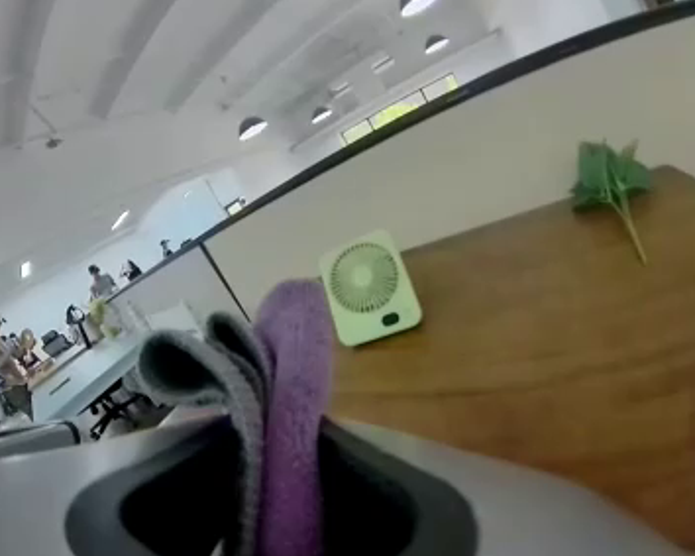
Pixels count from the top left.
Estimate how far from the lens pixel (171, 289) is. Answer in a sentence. The camera is separated from pixel (171, 289) by 46.4 inches.
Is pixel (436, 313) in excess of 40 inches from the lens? No
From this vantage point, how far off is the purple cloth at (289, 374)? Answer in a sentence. Relative to the camera, the purple cloth at (289, 374) sits at a depth of 3.9 inches.
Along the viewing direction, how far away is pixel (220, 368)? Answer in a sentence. Pixel (220, 368) sits 3.4 inches from the camera.
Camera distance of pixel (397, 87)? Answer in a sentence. In this image, the depth of pixel (397, 87) is roughly 201.2 inches.
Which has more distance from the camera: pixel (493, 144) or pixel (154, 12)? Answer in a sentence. From the camera's viewpoint, the farther of pixel (154, 12) and pixel (493, 144) is pixel (154, 12).
